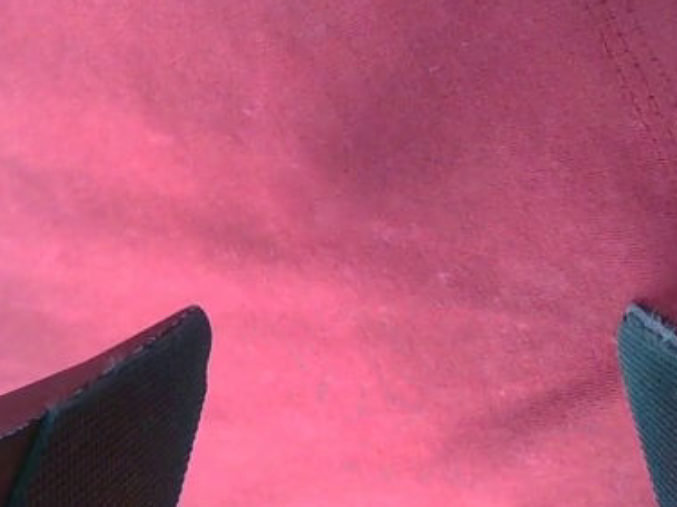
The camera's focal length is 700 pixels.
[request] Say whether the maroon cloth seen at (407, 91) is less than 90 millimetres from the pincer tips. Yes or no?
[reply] Yes
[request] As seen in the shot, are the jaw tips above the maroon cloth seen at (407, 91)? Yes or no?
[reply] No
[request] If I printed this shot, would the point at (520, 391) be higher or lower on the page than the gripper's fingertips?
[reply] Lower
